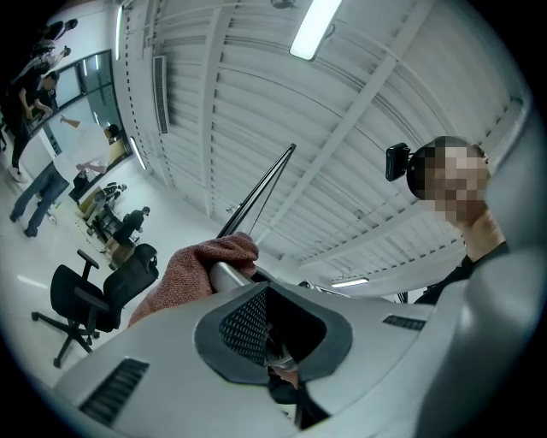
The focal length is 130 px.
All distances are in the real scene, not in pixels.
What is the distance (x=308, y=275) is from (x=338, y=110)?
4.04m

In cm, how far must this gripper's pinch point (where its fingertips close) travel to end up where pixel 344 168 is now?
168.0

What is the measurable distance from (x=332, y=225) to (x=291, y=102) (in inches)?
77.01

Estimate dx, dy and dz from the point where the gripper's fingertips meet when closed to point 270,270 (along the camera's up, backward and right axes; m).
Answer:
(-1.541, -3.434, -0.023)

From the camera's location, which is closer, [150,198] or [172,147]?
[172,147]

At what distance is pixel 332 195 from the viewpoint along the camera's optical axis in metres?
1.75

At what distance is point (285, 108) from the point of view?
1.16m

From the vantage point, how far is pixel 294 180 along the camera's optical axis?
6.054 feet

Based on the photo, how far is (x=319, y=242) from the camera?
2718mm

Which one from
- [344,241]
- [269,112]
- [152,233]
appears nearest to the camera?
[269,112]

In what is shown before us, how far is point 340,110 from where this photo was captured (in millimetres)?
971

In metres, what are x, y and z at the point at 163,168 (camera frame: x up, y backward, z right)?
(1.329, -2.957, -3.069)

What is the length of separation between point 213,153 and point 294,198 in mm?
1627

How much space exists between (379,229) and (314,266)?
2.46 meters

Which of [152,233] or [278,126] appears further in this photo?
[152,233]

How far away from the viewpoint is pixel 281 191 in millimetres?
2097

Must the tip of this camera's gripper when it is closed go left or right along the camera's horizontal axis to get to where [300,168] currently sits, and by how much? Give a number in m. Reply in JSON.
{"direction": "right", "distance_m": 0.387}

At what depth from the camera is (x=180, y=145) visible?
2220mm

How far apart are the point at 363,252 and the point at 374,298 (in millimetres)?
2054

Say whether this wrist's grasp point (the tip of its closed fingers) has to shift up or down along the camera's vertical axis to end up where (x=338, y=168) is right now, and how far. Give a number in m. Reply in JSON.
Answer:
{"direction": "up", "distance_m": 0.631}

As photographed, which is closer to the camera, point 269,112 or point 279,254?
point 269,112

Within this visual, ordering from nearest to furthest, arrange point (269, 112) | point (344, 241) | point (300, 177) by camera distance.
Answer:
point (269, 112) → point (300, 177) → point (344, 241)

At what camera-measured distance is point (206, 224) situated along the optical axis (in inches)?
142.02

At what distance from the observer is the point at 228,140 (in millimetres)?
1767

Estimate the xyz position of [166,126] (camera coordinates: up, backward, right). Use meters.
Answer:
(1.573, -1.625, -1.844)

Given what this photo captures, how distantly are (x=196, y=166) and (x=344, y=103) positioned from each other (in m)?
2.88

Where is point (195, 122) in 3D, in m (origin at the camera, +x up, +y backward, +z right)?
(1.547, -1.702, -1.262)
